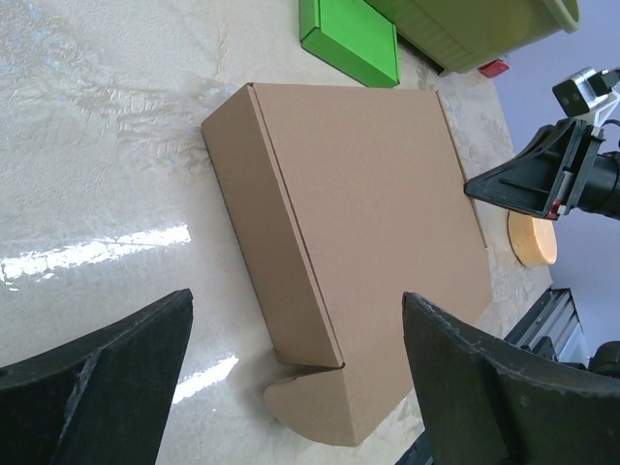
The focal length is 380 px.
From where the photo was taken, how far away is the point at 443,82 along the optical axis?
56.3 centimetres

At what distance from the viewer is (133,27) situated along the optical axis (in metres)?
0.25

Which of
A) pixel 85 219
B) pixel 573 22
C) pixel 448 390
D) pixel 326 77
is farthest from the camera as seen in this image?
pixel 573 22

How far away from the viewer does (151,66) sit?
0.838 feet

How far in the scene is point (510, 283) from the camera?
585mm

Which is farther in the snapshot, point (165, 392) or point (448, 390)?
point (165, 392)

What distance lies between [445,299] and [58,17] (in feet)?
1.14

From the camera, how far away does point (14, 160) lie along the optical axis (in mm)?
194

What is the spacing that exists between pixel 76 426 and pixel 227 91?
0.27 m

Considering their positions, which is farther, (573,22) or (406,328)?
(573,22)

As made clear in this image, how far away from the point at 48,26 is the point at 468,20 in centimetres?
41.8

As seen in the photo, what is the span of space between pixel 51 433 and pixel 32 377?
1.1cm

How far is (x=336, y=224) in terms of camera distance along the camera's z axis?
0.844ft

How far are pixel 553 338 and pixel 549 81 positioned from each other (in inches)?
18.61

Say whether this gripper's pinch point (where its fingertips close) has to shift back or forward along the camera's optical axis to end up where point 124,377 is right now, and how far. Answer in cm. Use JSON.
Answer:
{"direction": "back", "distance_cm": 5.4}

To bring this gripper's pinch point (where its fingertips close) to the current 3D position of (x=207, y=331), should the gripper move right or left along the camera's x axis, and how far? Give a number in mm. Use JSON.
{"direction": "left", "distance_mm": 62}

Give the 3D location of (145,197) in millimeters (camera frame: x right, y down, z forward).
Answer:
(-107, -24, 235)

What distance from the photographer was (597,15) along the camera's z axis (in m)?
0.64

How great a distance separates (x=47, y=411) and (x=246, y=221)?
19.7 cm

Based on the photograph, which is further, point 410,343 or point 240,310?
point 240,310

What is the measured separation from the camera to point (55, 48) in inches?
8.56

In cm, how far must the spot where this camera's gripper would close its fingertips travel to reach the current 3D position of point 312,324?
10.0

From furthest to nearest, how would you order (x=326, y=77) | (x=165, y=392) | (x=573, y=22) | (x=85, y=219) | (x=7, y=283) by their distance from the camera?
(x=573, y=22) → (x=326, y=77) → (x=85, y=219) → (x=7, y=283) → (x=165, y=392)

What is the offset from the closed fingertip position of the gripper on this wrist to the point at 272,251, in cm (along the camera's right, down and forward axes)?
(-2.1, -1.4, 10.1)

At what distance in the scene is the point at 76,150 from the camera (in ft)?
0.70

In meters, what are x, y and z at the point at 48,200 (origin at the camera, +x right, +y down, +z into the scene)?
(-0.144, -0.019, 0.201)

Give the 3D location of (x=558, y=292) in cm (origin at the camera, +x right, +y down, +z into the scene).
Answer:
(48.7, 11.3, 75.1)
